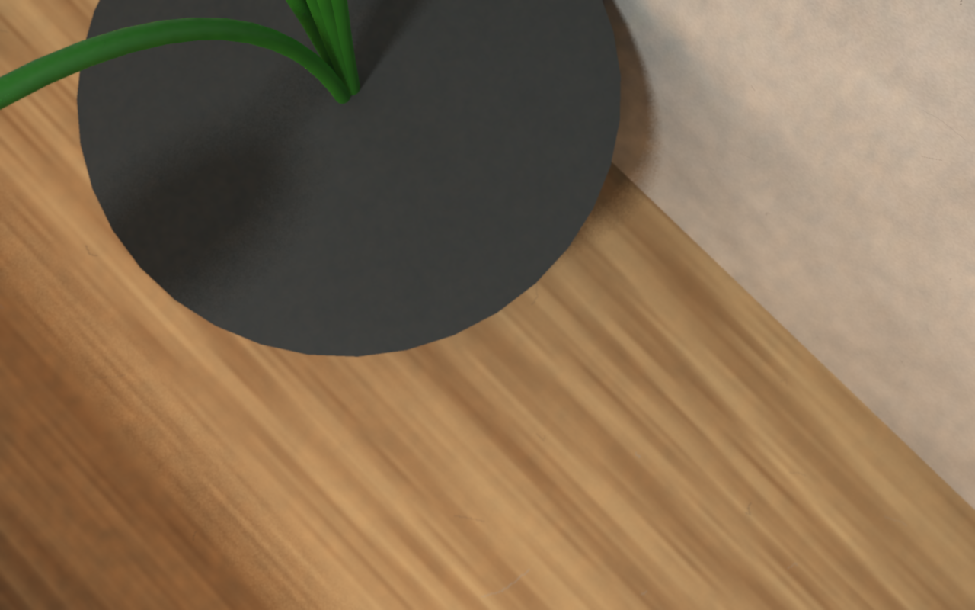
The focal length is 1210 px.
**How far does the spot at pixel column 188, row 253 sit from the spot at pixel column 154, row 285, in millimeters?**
about 130 mm

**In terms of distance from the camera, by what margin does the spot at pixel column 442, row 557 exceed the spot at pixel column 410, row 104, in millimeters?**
about 99 mm

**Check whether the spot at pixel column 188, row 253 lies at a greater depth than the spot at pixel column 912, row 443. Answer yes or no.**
no

